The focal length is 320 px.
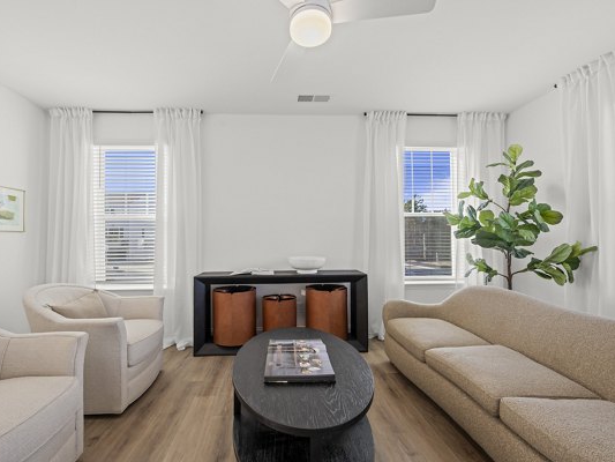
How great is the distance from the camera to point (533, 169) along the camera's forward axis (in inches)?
149

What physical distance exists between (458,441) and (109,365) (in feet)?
7.32

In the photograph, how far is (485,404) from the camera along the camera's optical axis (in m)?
1.65

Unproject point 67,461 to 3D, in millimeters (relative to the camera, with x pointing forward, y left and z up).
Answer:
(1519, 1194, -1143)

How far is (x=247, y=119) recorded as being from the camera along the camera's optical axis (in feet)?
12.7

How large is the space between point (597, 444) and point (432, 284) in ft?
9.55

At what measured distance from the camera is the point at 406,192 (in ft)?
13.7

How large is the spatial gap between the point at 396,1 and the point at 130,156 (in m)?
3.43

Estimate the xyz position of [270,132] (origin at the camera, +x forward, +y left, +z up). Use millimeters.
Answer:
(3899, 464, 1216)

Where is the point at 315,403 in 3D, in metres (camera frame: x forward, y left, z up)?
(1.41, -0.03, -0.76)

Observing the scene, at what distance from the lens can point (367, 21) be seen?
7.25 feet

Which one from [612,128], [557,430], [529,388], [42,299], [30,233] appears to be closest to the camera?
[557,430]

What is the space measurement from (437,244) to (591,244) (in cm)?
146

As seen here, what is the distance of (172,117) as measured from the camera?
3.66 meters

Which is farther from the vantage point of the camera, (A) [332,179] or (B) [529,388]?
(A) [332,179]

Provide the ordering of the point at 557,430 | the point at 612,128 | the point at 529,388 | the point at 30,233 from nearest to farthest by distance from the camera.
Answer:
the point at 557,430 < the point at 529,388 < the point at 612,128 < the point at 30,233

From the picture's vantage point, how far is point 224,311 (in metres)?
3.28

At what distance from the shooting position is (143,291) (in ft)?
12.3

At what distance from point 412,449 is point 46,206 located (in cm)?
431

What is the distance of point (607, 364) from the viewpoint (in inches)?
66.3

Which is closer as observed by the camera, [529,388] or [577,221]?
[529,388]

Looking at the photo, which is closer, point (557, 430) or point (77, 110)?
point (557, 430)

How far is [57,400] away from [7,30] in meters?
2.54
